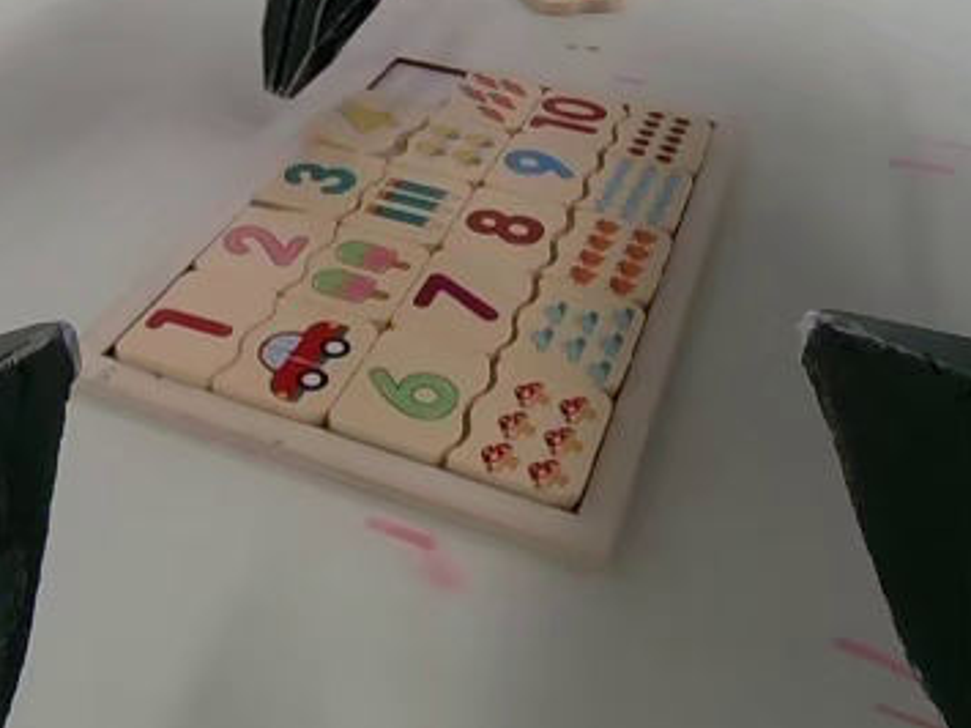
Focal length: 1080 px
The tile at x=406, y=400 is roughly 0.03 m across.
